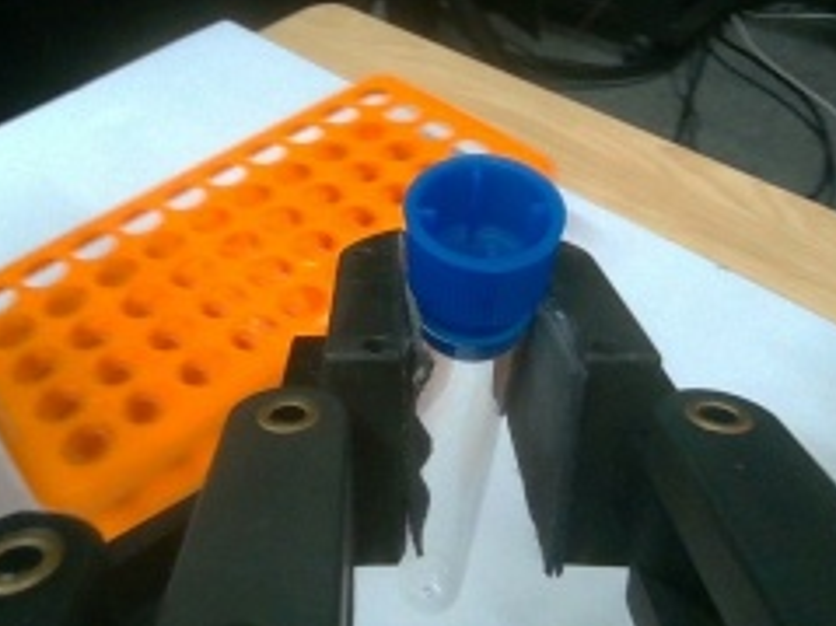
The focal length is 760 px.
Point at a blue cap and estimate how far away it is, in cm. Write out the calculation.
Pixel: (484, 208)
Edge pixels: (486, 155), (486, 358)
Span in pixels = 358 - 155 = 203 px
Physical span ≈ 2.0 cm
Distance from the camera = focal length * physical span / span in pixels = 760 * 2.0 / 203 = 7.5 cm
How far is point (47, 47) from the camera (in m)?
1.097
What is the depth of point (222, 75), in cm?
51.3
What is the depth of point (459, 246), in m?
0.073
